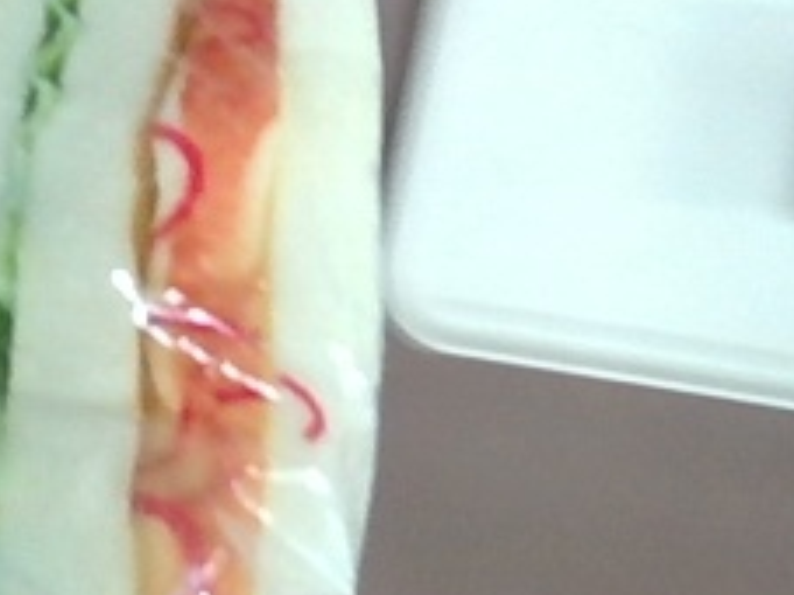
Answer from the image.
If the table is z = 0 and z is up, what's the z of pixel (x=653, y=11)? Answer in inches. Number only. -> 0.0
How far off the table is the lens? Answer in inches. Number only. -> 19.4
